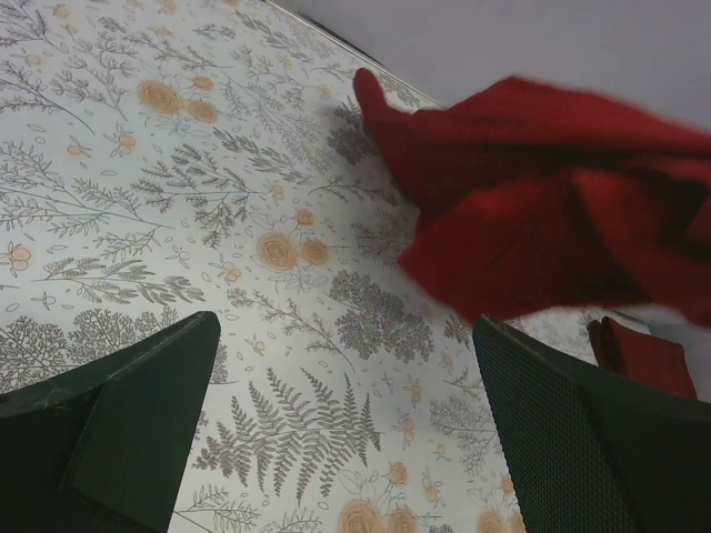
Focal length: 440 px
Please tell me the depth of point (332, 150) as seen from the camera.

Point (332, 150) lies at roughly 50.5 centimetres from the camera.

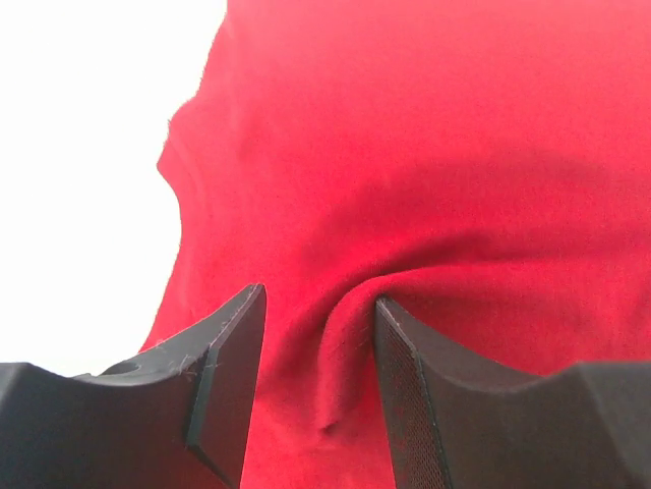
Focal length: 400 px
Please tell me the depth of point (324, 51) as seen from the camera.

Point (324, 51) lies at roughly 15.3 centimetres from the camera.

